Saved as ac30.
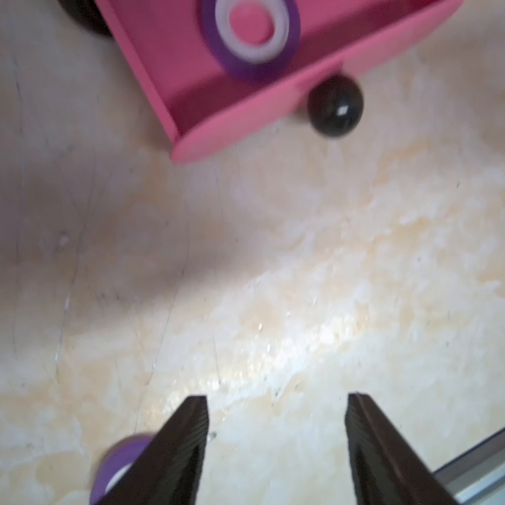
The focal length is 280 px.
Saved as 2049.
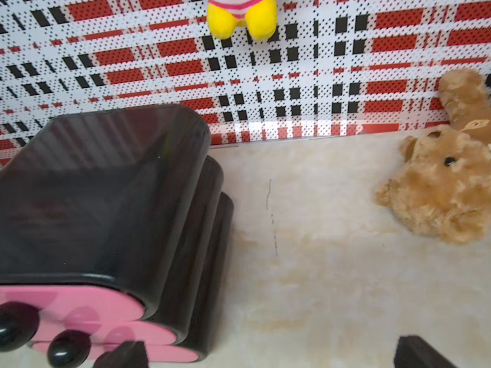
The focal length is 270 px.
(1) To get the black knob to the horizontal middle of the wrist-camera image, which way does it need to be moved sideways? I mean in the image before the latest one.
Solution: Left.
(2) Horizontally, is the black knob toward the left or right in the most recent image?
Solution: Left.
